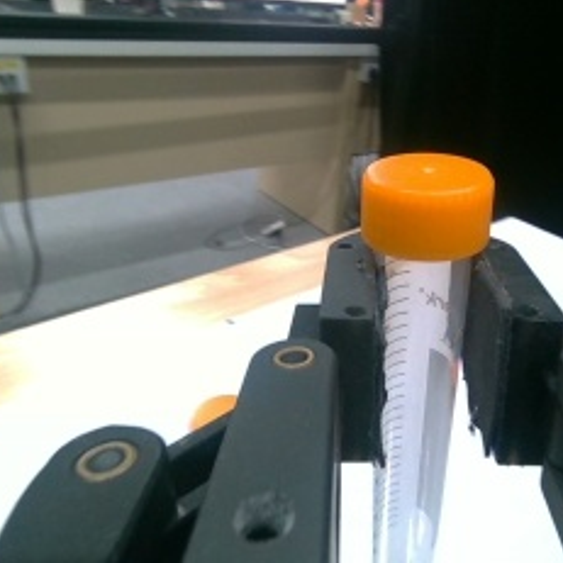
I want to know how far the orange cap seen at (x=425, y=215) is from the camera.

Approx. 0.085 m.

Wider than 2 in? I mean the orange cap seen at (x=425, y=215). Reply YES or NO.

NO.

